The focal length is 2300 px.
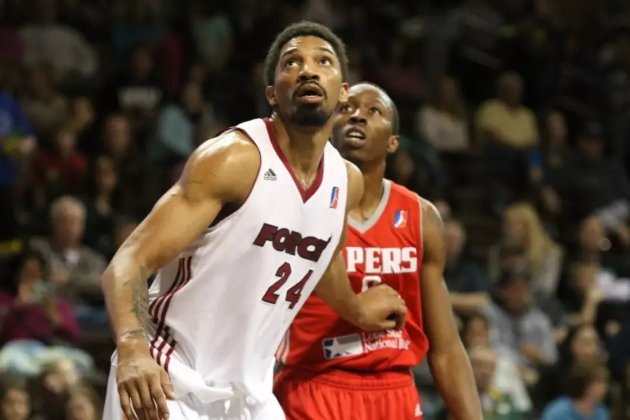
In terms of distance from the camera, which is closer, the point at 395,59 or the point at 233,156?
the point at 233,156

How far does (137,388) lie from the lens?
21.5 feet

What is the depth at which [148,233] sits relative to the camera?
7.15 meters

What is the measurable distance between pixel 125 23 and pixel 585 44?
21.6 feet

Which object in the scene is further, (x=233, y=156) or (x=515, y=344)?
(x=515, y=344)

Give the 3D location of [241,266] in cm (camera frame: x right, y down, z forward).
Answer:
(-25, 19, 765)

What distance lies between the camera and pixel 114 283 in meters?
6.91

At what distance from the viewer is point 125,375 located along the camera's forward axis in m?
6.60

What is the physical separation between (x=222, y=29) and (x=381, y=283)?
1374 cm

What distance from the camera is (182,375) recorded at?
7703 mm

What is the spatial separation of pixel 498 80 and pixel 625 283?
600 cm

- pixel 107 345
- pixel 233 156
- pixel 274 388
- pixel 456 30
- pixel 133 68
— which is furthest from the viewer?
pixel 456 30

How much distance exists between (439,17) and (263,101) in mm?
6005

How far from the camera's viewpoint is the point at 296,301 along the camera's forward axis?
319 inches

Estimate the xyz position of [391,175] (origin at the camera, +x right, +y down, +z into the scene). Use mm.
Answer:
(663, -297, 20000)

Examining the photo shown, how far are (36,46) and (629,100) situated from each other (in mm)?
7228

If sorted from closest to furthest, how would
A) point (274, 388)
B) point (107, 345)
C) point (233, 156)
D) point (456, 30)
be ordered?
point (233, 156) → point (274, 388) → point (107, 345) → point (456, 30)

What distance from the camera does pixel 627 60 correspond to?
26.5m

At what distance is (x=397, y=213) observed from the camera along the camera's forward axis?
9.95m

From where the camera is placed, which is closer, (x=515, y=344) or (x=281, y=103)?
(x=281, y=103)

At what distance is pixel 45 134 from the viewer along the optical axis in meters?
19.8

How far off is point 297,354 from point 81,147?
34.1 feet

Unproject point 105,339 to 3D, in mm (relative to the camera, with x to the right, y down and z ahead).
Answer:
(-1488, 921, 16281)
